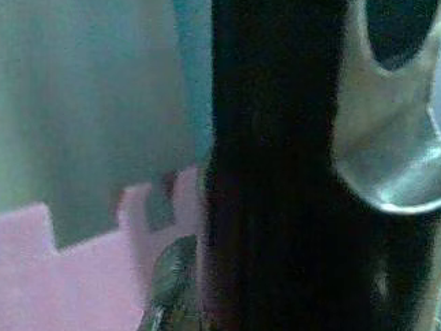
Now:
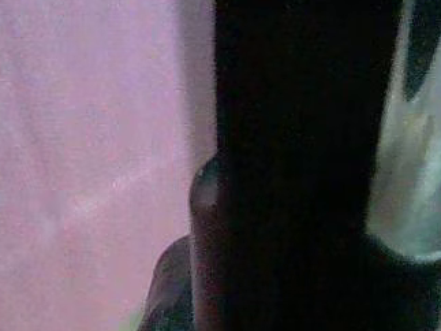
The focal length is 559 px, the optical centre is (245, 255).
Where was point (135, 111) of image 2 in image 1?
out of view
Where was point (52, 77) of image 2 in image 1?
out of view
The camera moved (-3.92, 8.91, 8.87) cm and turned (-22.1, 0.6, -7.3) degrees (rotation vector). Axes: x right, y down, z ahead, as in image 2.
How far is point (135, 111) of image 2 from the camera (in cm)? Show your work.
Same point in image 1: out of view, so can't triangulate
Estimated depth ≈ 42.7 cm
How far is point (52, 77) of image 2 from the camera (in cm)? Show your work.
Same point in image 1: out of view, so can't triangulate
Estimated depth ≈ 34.2 cm
